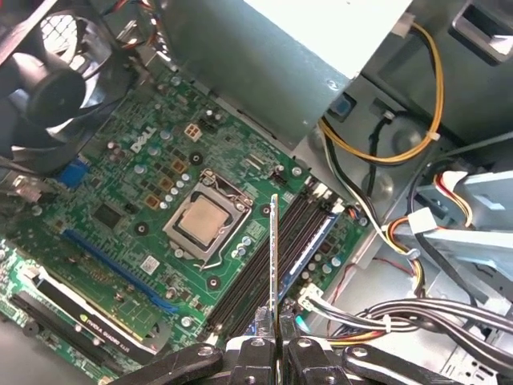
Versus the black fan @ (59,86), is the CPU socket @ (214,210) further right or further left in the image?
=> right
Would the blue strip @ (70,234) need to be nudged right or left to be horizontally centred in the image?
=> right
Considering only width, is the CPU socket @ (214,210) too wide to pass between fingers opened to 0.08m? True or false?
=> false
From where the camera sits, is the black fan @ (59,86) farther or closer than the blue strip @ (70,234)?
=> closer
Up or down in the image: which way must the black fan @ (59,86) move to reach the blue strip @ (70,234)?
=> down
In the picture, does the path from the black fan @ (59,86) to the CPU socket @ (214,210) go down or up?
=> down
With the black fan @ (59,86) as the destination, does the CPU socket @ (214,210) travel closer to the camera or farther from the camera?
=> closer
